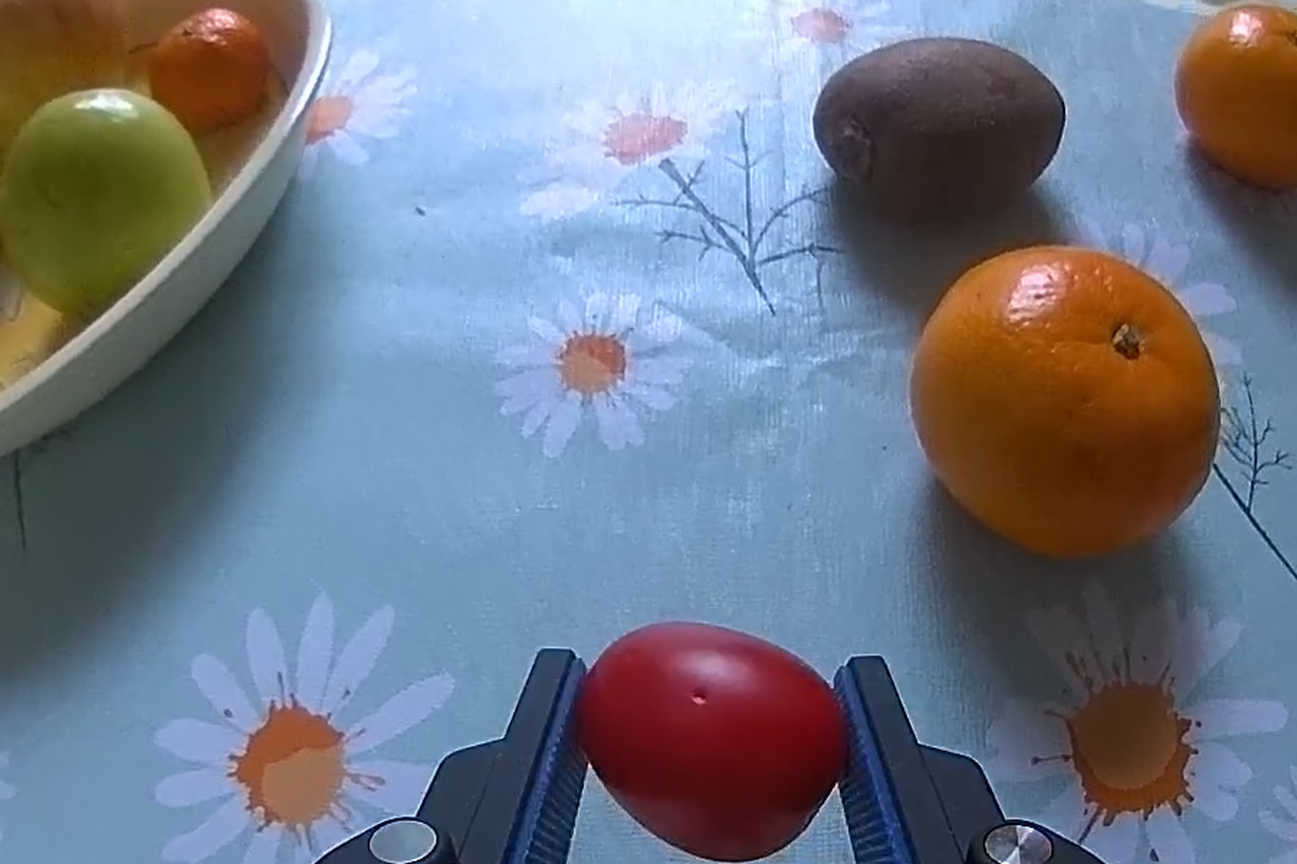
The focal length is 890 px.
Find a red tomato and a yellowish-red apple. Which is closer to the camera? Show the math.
Red tomato: pixel (711, 754), depth ≈ 10.0 cm
Yellowish-red apple: pixel (26, 46), depth ≈ 17.4 cm
Depths: 10.0 < 17.4
Answer: red tomato
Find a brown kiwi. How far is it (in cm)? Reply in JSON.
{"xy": [936, 127], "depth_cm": 18.3}
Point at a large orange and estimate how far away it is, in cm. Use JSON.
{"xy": [1064, 400], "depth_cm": 13.3}
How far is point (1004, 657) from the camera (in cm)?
15.5
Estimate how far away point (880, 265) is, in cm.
20.1
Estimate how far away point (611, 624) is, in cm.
15.8
